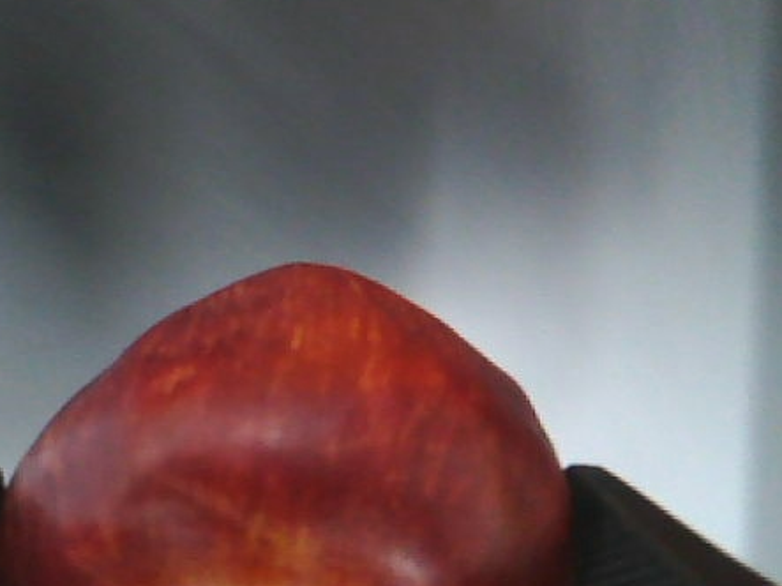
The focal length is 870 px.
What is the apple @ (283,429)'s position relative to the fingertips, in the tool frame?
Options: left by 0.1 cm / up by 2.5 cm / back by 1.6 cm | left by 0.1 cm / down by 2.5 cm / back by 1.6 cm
left by 0.1 cm / up by 2.5 cm / back by 1.6 cm
